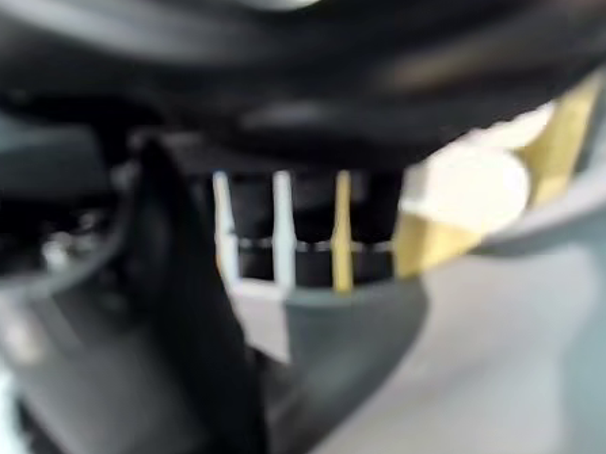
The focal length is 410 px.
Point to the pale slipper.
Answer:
(486, 409)

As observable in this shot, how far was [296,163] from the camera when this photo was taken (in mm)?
72

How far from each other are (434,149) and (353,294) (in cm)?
6.0

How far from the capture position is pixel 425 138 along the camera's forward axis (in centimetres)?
6.6

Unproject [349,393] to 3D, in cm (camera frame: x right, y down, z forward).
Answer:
(1.1, 3.9, 9.3)

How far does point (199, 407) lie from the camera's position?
69 millimetres

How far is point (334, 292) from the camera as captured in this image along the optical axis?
126mm

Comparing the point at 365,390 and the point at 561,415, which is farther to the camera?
the point at 365,390

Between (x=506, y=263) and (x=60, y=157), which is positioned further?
(x=506, y=263)

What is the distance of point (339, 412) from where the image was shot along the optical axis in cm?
9.0

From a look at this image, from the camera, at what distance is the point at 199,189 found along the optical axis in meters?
0.094

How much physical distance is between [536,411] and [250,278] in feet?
0.316

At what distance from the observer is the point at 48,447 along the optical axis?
0.087 m

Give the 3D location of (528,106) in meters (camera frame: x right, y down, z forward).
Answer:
(0.034, -0.018, 0.062)

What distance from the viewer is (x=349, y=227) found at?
5.48 inches

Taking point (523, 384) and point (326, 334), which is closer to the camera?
point (523, 384)

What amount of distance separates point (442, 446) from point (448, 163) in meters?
0.515
